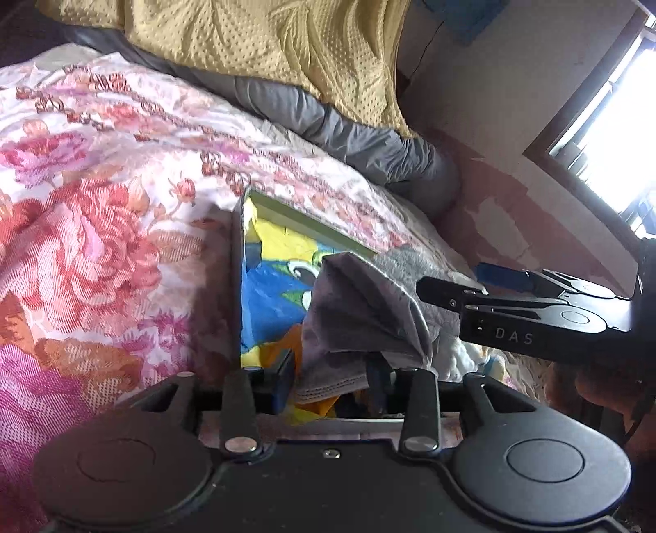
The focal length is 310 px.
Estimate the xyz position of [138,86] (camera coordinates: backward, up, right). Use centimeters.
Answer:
(-38.0, 35.1, -34.4)

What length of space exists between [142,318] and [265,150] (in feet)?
1.520

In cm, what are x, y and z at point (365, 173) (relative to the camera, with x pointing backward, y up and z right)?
(-104.9, 39.5, 12.0)

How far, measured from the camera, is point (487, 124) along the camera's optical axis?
1.217 meters

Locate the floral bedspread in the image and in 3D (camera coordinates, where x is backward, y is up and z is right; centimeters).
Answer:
[103,230], at (-17.7, 3.9, -16.7)

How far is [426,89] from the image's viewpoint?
1.515 meters

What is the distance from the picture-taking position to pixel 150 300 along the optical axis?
0.571 feet

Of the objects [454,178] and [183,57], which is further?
[454,178]

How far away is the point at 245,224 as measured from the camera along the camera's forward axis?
281 mm

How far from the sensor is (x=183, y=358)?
161 millimetres

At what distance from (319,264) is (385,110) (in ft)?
2.792

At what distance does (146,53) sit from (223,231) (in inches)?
26.46

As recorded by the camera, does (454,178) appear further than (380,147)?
Yes

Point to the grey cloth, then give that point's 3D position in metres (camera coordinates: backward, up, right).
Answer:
(361,316), at (-0.138, -0.015, 0.013)

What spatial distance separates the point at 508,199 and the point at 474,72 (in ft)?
2.813

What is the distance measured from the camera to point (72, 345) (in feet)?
0.388

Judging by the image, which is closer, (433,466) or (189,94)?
(433,466)

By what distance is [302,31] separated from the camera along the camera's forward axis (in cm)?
75.1

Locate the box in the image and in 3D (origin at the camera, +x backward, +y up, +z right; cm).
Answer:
[312,224], at (-38.2, 7.5, -2.4)

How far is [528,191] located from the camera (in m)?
1.043
